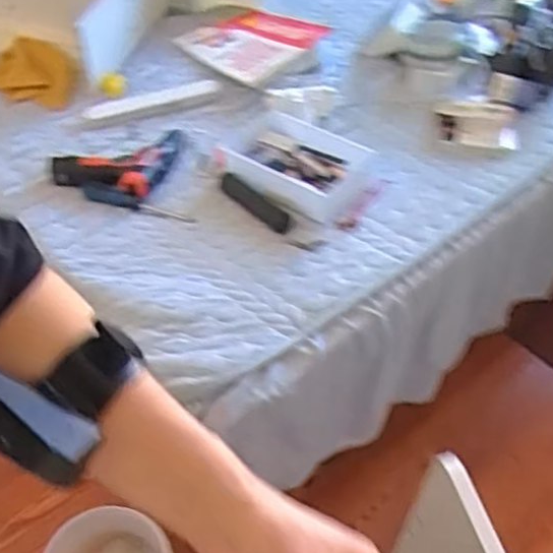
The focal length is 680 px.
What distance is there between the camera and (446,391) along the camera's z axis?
4.573ft

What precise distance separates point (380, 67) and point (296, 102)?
239 mm

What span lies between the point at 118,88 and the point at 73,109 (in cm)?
9.9

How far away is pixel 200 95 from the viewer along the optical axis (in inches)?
52.33

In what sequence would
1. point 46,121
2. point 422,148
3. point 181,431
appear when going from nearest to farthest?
point 181,431 < point 422,148 < point 46,121

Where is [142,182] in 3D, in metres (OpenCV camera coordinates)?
(-0.214, -0.148, 1.117)

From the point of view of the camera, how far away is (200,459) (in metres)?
0.341

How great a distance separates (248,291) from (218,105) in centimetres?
47.1

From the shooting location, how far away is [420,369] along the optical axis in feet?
4.111

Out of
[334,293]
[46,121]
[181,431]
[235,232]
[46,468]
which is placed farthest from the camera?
[46,121]

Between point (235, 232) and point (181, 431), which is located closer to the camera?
point (181, 431)

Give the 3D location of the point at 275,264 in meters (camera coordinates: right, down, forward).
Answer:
(-0.001, -0.016, 1.016)

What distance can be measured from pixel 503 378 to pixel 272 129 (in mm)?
699

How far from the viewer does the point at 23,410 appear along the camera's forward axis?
1.049 feet

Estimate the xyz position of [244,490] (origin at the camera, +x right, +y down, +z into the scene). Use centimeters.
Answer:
(-1.6, 10.7, 33.4)

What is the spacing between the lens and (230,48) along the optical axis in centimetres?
141.3

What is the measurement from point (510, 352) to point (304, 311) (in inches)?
27.64

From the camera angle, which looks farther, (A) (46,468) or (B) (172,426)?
(B) (172,426)

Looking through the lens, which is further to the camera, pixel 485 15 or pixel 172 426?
pixel 485 15

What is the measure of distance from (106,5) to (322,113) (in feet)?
1.590

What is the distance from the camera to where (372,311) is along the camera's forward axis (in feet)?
3.113

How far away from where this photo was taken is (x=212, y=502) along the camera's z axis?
33.2 cm

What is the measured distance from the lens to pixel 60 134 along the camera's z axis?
4.278 ft
